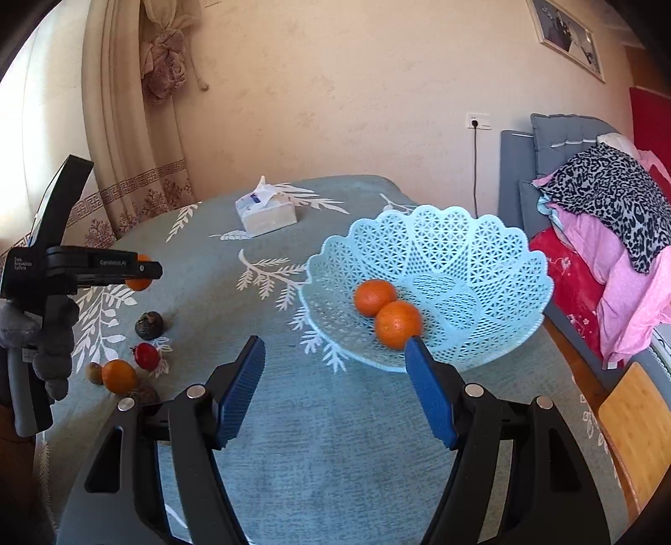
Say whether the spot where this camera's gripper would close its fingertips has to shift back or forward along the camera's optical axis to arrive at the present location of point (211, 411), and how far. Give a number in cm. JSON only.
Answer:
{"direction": "back", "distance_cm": 6.1}

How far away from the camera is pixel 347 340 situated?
7.41 inches

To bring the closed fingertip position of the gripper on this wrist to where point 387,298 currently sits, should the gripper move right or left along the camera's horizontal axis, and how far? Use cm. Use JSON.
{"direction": "right", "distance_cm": 4.7}

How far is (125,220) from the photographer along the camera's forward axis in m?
0.623

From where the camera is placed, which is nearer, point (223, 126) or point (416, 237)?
point (416, 237)

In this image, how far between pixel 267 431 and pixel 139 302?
0.299 m

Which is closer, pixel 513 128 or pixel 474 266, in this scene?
pixel 474 266

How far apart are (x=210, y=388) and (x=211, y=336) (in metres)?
0.191

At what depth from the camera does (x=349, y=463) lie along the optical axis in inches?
5.14

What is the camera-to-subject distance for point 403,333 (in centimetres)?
18.5

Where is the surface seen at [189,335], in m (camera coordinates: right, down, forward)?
(-0.158, 0.066, 0.250)

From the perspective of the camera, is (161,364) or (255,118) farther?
(255,118)

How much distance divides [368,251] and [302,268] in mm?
93

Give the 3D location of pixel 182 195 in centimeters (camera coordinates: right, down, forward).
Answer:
(-72.8, -39.2, 106.5)

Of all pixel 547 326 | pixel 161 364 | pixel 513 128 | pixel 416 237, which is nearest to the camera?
pixel 161 364

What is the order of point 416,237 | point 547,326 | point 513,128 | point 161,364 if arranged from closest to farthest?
point 161,364 → point 416,237 → point 547,326 → point 513,128

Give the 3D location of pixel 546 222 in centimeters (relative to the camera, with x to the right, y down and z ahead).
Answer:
(112.9, -27.9, 99.5)

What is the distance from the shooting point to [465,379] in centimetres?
16.3

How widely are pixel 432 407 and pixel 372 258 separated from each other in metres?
0.220

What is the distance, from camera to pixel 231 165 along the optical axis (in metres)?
1.099

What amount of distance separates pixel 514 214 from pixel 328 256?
143.1cm

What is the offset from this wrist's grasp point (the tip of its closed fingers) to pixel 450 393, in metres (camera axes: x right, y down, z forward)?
(0.038, 0.003, -0.056)

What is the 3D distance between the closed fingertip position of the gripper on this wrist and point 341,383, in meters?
0.074

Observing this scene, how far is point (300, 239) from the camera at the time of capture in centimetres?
39.8

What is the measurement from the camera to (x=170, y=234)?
51.7 centimetres

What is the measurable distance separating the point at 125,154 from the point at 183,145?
1.464 ft

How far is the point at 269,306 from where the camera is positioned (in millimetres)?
277
